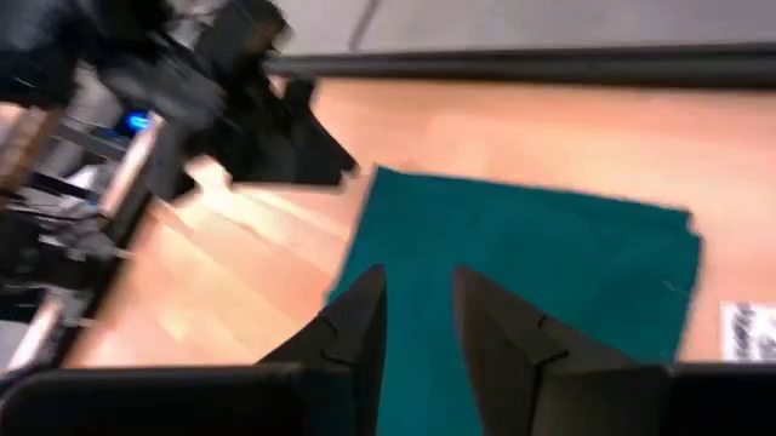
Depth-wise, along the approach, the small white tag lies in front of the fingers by 55 mm.
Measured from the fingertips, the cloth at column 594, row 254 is 157 mm away.
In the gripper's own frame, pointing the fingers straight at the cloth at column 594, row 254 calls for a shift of 108 mm right and 43 mm down.
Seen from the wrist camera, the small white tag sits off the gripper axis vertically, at 51 mm down.
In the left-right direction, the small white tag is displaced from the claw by 155 mm right.
